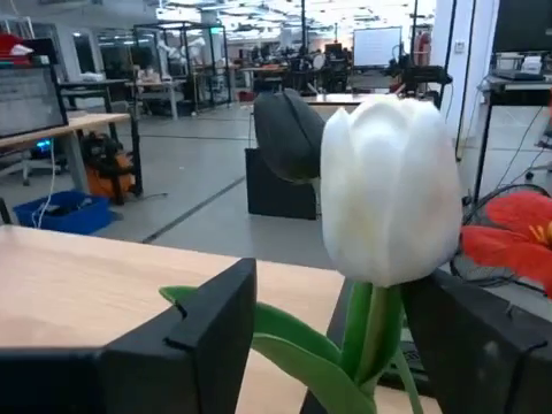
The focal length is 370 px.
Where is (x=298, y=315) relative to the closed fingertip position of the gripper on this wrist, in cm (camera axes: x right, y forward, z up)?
(0.1, 15.2, -5.7)

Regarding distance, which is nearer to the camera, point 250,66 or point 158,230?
point 158,230

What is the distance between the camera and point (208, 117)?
607.6 centimetres

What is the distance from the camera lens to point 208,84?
564.5 cm

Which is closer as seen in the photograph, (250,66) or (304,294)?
(304,294)

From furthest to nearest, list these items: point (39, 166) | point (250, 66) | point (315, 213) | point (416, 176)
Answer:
point (250, 66) > point (39, 166) > point (315, 213) > point (416, 176)

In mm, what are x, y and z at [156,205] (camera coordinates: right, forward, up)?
(-1037, 3295, 15)

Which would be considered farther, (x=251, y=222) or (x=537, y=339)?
(x=251, y=222)

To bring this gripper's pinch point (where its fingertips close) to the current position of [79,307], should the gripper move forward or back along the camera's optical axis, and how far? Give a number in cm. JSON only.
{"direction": "forward", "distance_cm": 16.9}

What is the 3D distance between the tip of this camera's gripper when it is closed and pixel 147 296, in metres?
0.217

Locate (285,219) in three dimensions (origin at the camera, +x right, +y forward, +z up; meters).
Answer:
(0.078, 2.856, -0.093)

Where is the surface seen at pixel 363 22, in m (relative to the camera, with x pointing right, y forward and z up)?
(1.035, 4.311, 2.165)

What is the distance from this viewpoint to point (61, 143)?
118.00 inches

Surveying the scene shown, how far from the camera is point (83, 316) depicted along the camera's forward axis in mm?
268

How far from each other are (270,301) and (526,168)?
12.567 feet

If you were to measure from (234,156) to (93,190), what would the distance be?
68.80 inches

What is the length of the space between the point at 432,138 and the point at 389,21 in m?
4.828

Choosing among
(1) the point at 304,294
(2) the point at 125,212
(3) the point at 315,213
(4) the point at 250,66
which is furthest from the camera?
(4) the point at 250,66

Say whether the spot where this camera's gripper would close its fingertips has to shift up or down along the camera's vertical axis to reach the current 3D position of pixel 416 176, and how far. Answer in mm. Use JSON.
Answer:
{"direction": "up", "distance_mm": 26}

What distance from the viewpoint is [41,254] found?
35.5 centimetres

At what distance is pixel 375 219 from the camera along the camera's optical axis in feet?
0.268

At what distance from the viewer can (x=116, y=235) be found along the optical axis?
9.114ft

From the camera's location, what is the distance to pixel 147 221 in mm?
2967

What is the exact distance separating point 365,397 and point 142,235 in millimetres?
2830

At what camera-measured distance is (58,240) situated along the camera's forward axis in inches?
15.08

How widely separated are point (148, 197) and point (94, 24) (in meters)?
2.888

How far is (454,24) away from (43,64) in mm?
3291
